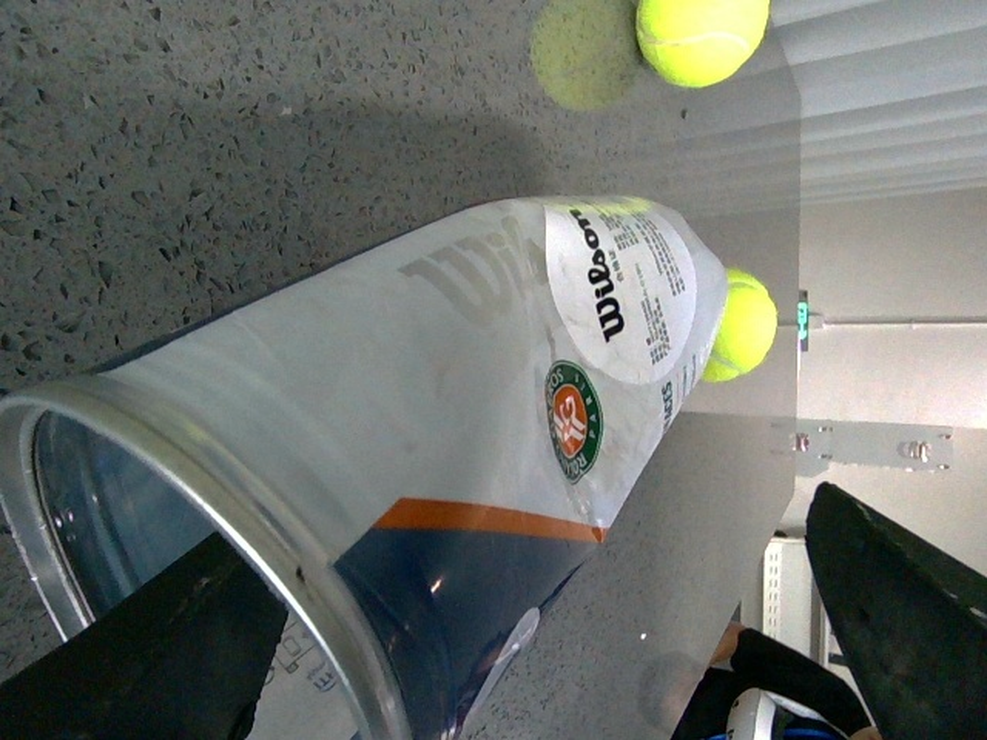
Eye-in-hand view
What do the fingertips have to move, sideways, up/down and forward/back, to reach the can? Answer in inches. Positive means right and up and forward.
[-0.8, +0.7, -0.1]
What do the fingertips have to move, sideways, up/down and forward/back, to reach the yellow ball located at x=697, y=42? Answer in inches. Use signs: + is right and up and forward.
[+3.7, +2.5, +10.7]
